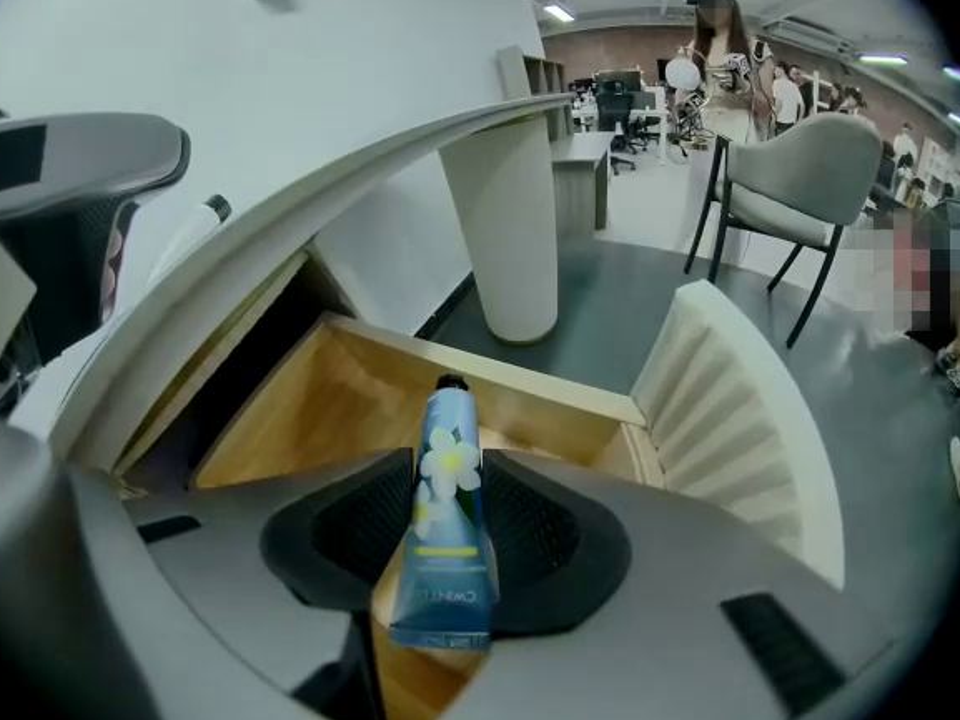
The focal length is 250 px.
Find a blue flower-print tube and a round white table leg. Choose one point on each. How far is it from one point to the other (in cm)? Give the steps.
Blue flower-print tube: at (445, 541), depth ≈ 7.5 cm
Round white table leg: at (499, 180), depth ≈ 53.4 cm
Offset across the image ≈ 43.5 cm
Depth offset = 53.4 − 7.5 = 45.9 cm
Straight-line distance = √(offset across the image² + depth offset²) = √(43.5² + 45.9²) = 63.2 cm
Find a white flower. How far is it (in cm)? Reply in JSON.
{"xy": [451, 463], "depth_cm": 9.7}
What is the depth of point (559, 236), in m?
1.39
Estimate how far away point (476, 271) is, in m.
0.80
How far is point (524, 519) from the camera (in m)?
0.07
